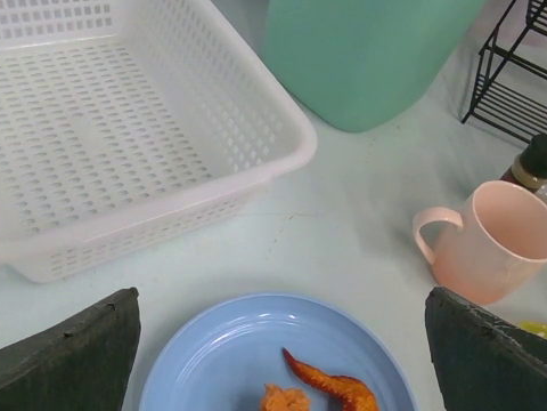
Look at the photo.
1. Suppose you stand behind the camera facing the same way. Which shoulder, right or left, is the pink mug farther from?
left
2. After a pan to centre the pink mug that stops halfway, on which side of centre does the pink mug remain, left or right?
right
